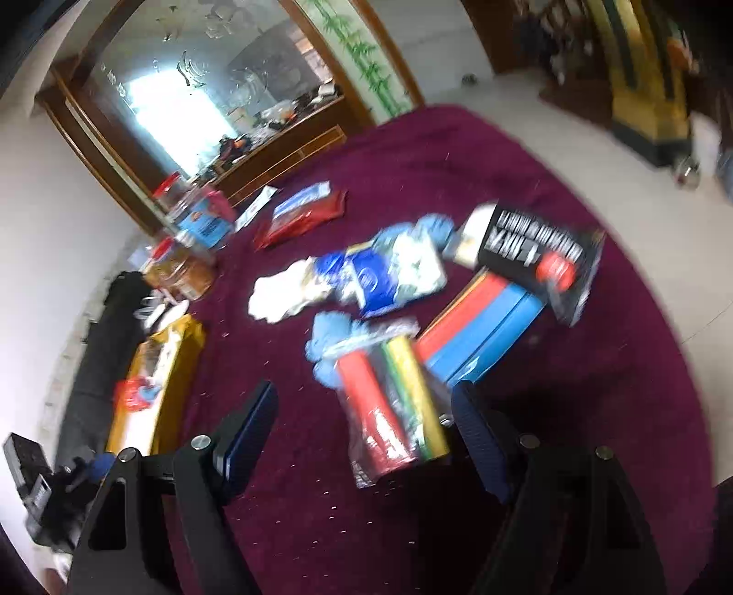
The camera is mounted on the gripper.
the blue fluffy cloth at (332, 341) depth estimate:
20.2 cm
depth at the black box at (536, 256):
16.6 cm
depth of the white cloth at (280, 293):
30.3 cm
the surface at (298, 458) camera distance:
19.6 cm
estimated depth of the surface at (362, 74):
96.0 cm
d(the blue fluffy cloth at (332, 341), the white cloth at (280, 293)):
13.0 cm
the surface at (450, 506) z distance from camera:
12.9 cm
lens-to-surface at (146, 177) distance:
116.7 cm
